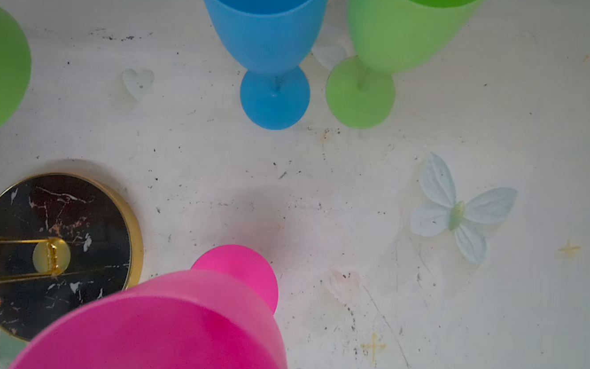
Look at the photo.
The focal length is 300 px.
Compared to the spot at pixel x=394, y=65, how much farther from the lens is the spot at pixel x=110, y=168, in cm? No need to be exact. Answer in JSON.
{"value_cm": 9}
Give the depth of the spot at pixel x=242, y=199 relative to the camera. Report lengths in cm. No need to be exact. Answer in JSON.
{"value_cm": 31}
Are the camera and the spot at pixel x=412, y=228 separated by more than 70 centimetres? Answer in JSON.
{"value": false}
